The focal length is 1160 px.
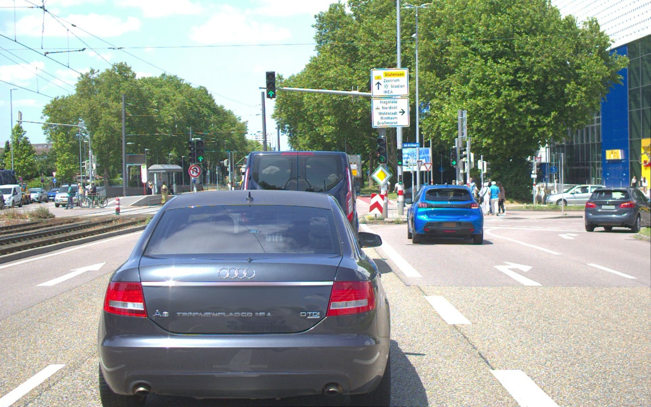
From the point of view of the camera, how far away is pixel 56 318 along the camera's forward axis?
499 inches

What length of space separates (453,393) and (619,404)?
45.4 inches

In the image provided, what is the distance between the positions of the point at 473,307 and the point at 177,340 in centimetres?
790

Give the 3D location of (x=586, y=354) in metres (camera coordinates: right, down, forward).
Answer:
(2.30, 1.35, 10.15)

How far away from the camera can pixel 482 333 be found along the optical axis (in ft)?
37.6

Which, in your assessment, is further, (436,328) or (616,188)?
(616,188)

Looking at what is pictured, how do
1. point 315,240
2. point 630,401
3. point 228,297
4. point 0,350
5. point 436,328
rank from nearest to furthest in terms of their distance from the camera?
point 228,297 < point 315,240 < point 630,401 < point 0,350 < point 436,328

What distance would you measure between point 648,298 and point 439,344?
5.40 metres

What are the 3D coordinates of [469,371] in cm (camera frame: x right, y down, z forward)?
(116, 136, 921)

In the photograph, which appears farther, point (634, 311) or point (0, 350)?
point (634, 311)

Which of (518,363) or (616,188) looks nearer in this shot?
(518,363)

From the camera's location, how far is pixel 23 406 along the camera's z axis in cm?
780

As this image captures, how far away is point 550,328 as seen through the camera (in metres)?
12.0

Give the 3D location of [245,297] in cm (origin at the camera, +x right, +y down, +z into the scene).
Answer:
(-44, 55, 657)

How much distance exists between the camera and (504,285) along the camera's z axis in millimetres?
16892

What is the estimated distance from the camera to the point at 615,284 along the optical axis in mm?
17268

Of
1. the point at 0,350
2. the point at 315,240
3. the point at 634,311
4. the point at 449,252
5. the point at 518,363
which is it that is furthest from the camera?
the point at 449,252

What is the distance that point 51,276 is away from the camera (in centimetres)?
1848

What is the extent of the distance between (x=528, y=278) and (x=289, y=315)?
11.9m

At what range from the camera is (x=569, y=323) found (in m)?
12.4

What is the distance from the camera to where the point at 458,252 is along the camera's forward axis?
2461cm

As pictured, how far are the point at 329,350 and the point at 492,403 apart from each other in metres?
1.80

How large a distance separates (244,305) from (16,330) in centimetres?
590
